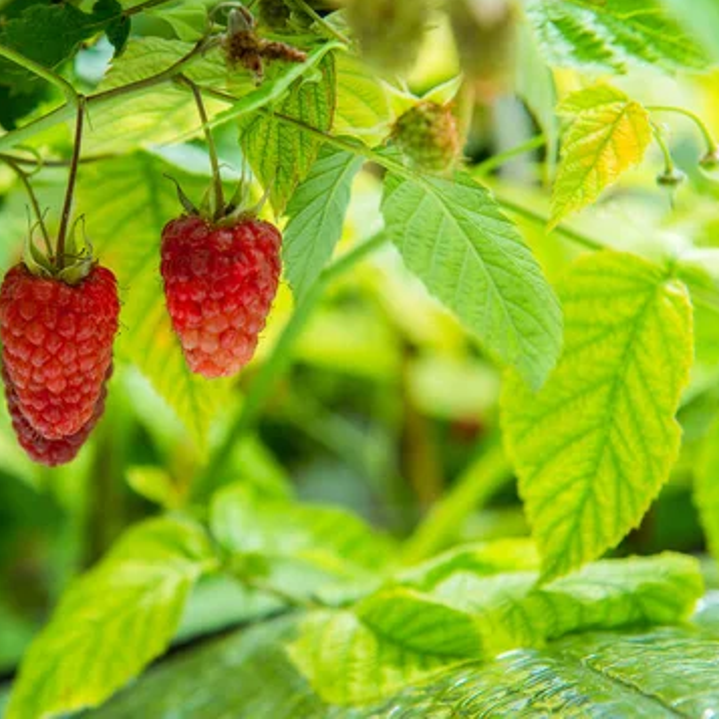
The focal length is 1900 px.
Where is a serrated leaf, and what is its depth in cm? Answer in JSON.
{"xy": [482, 623], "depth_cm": 34.1}
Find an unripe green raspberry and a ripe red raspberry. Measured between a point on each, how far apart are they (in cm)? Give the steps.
Unripe green raspberry: at (385, 15), depth ≈ 23.3 cm
Ripe red raspberry: at (57, 345), depth ≈ 29.3 cm
Offset in the image plane ≈ 6.3 cm
Depth offset = 29.3 - 23.3 = 6.0 cm
Straight-line distance = √(offset in the image plane² + depth offset²) = √(6.3² + 6.0²) = 8.7 cm
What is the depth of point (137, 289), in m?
0.358
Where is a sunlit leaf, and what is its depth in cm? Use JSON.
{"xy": [603, 409], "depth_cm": 32.1}
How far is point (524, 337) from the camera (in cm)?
29.4
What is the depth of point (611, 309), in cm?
32.5
